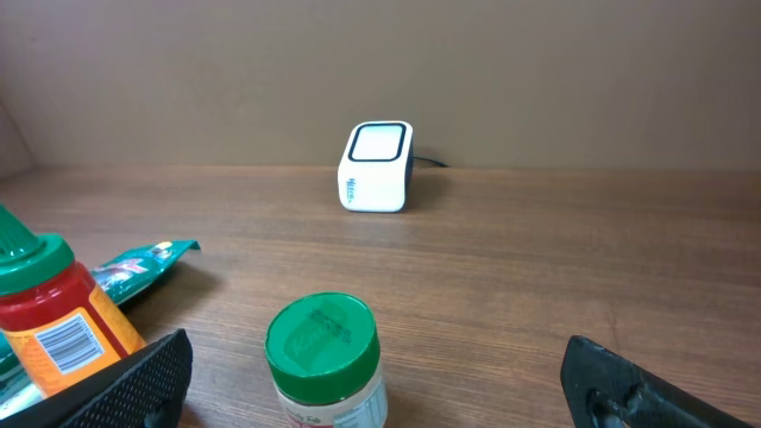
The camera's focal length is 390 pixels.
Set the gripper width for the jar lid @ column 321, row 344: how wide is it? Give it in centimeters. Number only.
6.0
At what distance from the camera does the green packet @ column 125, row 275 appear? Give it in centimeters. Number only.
36.9
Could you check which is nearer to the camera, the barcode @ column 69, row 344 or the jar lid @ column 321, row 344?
jar lid
